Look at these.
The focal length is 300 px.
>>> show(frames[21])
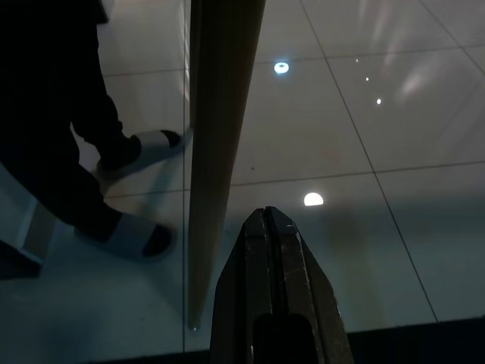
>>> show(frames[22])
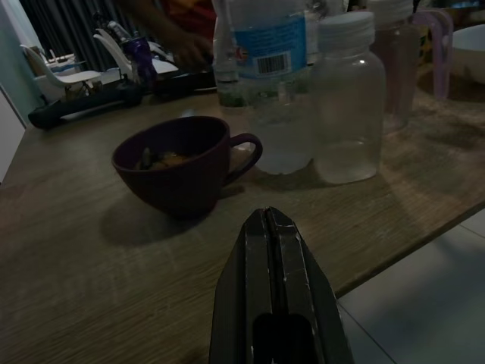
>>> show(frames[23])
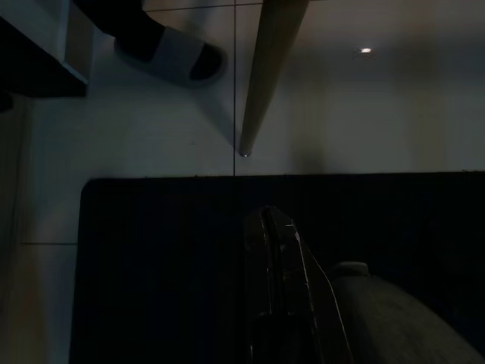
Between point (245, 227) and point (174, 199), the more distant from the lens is point (174, 199).
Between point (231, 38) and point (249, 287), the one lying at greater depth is point (231, 38).
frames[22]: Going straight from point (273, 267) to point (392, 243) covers 13.3 centimeters.
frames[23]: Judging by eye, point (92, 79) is 68.0 centimeters from the camera.
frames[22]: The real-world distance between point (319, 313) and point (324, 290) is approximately 0.7 centimeters.
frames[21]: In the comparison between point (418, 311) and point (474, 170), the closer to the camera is point (418, 311).
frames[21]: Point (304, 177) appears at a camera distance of 84.6 centimeters.
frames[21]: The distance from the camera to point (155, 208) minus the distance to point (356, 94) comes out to -21.3 centimeters.
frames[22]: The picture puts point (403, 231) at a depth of 19.0 centimeters.
